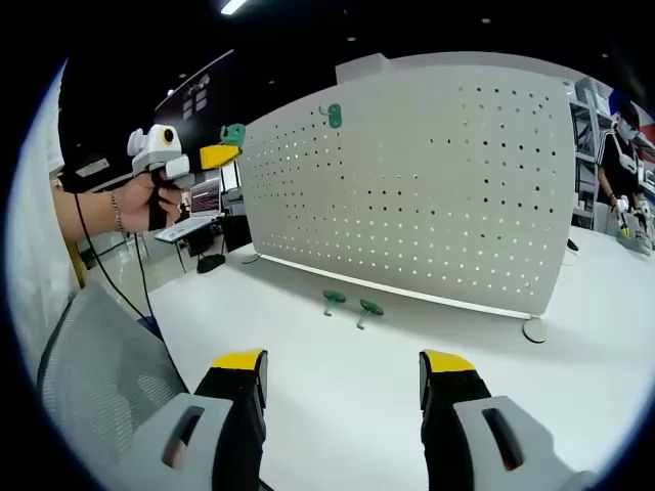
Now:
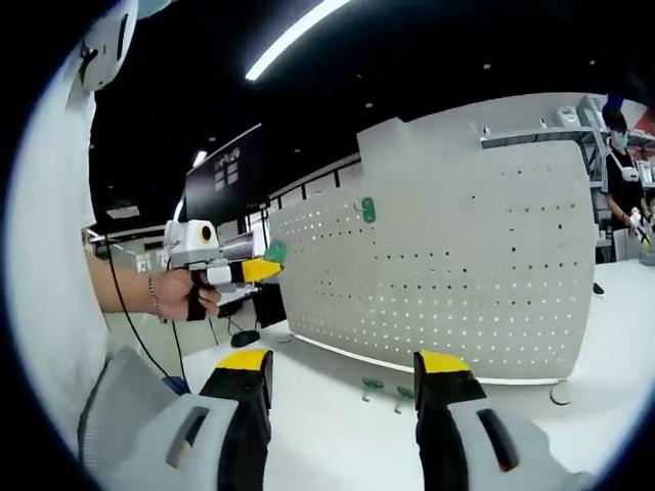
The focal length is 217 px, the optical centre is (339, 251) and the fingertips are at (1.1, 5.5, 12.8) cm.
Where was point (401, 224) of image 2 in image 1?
[368, 132]
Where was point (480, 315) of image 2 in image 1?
[447, 244]
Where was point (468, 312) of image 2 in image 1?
[434, 239]
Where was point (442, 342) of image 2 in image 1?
[407, 268]
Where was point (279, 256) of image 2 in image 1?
[237, 139]
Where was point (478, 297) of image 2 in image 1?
[446, 225]
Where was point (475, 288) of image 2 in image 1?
[443, 216]
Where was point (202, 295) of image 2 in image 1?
[161, 195]
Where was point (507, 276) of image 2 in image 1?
[477, 208]
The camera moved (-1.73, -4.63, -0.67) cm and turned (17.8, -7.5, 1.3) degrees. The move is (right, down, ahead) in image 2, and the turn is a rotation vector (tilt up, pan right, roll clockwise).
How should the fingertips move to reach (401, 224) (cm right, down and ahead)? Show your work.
In image 1: (368, 132)
Lens distortion: too large to triangulate
Estimated depth ≈ 33.9 cm
Right of the camera ≈ 10.0 cm
Down from the camera ≈ -4.4 cm
From the fingertips = (right, down, depth) - fingertips = (10.0, -4.4, 33.9) - (1.1, 5.5, 12.8) = (8.9, -9.9, 21.1) cm
Would the fingertips close on that exact spot? no
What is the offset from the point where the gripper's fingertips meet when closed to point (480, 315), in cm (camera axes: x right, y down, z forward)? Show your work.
In image 1: (447, 244)
Lens distortion: too large to triangulate
Estimated depth ≈ 26.7 cm
Right of the camera ≈ 21.2 cm
Down from the camera ≈ 9.7 cm
From the fingertips = (right, down, depth) - fingertips = (21.2, 9.7, 26.7) - (1.1, 5.5, 12.8) = (20.1, 4.2, 13.9) cm
Would the fingertips close on that exact spot? no
